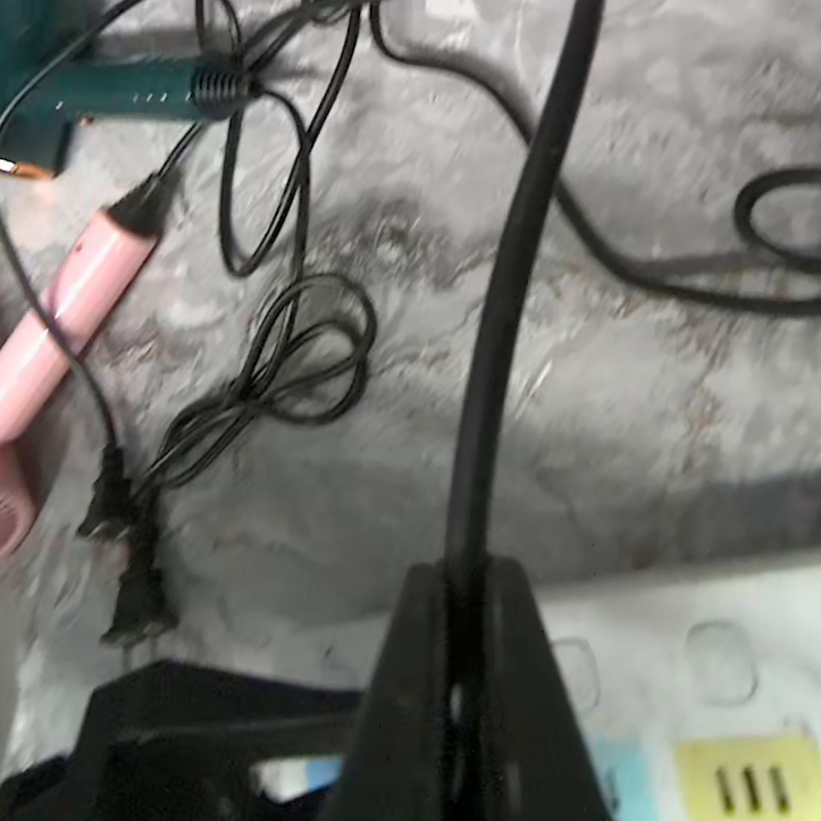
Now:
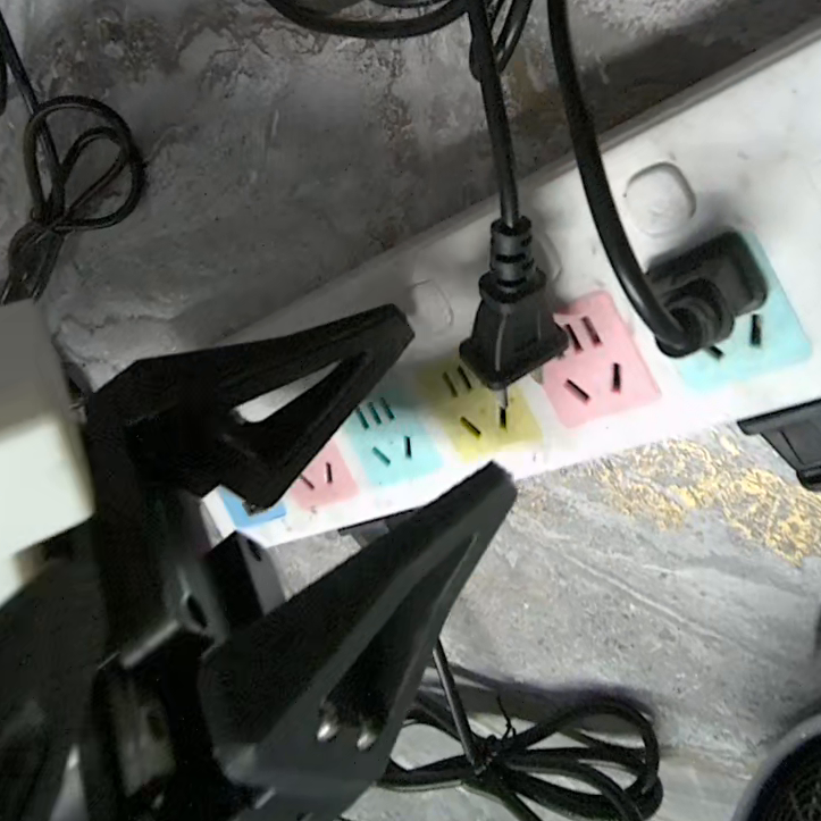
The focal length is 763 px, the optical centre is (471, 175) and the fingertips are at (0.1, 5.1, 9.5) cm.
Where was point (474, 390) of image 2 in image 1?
[763, 814]
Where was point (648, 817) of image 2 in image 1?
out of view
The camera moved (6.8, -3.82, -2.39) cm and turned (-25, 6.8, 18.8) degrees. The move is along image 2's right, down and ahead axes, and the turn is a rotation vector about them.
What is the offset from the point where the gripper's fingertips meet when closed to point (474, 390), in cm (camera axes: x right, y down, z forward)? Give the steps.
Same point in image 1: (763, 814)
Lens distortion: small
Without the rotation = (763, 814) rotated by (25, -6.8, -18.8) degrees = (720, 290)
Shift in x = 720 - 474 = 246 px
Pixels from centre = 720 - 471 = 249 px
Depth = (focal length * move right - pixels from centre * move ahead) / shift = (763 * 6.8 - 249 * (-2.39)) / 246 = (5188.4 - (-595.11)) / 246 = 5783.51 / 246 = 23.5 cm
Right of the camera ≈ 0.1 cm
Down from the camera ≈ 6.2 cm
Offset = (right, down, depth) - fingertips = (0.1, 6.2, 23.5) - (0.1, 5.1, 9.5) = (0.0, 1.1, 14.0) cm
Between the fingers? no
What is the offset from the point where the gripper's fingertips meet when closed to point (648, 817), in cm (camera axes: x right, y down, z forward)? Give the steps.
Same point in image 1: out of view, so can't triangulate
Estimated depth ≈ 27.8 cm
Right of the camera ≈ 6.5 cm
Down from the camera ≈ 21.9 cm
Offset = (right, down, depth) - fingertips = (6.5, 21.9, 27.8) - (0.1, 5.1, 9.5) = (6.4, 16.8, 18.3) cm
Between the fingers? no
